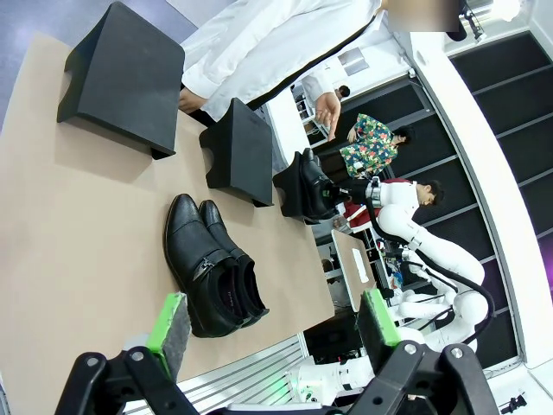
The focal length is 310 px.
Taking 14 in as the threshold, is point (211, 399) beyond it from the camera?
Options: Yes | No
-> Yes
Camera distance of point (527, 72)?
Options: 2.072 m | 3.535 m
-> 3.535 m
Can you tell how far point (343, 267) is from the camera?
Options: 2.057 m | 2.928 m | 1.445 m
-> 2.057 m
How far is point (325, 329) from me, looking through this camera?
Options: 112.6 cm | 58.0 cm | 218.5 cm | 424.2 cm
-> 218.5 cm
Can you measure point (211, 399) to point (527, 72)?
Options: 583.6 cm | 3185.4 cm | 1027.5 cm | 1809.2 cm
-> 583.6 cm
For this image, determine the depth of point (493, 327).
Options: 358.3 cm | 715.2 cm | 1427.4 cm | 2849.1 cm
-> 358.3 cm
